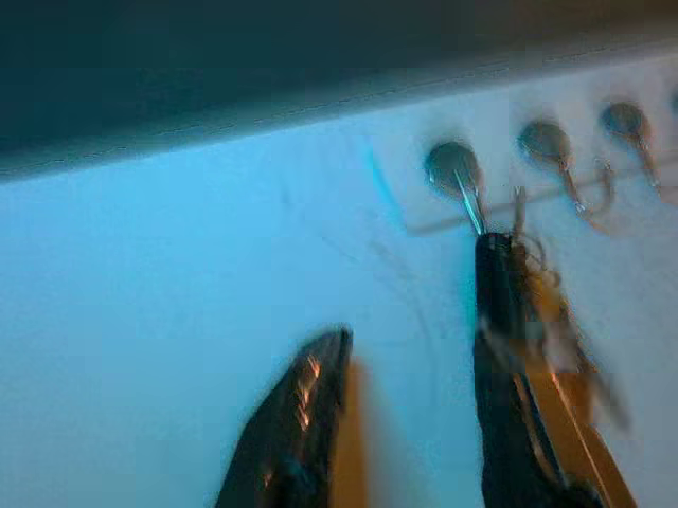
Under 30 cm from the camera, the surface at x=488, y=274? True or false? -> True.
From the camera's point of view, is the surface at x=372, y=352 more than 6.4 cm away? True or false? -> True.
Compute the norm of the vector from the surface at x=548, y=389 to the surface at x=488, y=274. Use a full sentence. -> distance from the surface at x=548, y=389 to the surface at x=488, y=274 is roughly 4.2 cm
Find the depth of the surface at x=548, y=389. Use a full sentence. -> The surface at x=548, y=389 has a depth from the camera of 8.0 cm.
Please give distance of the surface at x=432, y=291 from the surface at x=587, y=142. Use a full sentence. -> The estimated distance from the surface at x=587, y=142 to the surface at x=432, y=291 is 8.2 cm.
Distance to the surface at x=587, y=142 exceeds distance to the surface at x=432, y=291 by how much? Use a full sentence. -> Behind the surface at x=432, y=291, at a greater camera distance, sits the surface at x=587, y=142, by 2.4 cm.
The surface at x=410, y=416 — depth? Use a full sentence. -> In this image, the depth of the surface at x=410, y=416 is roughly 11.5 cm.
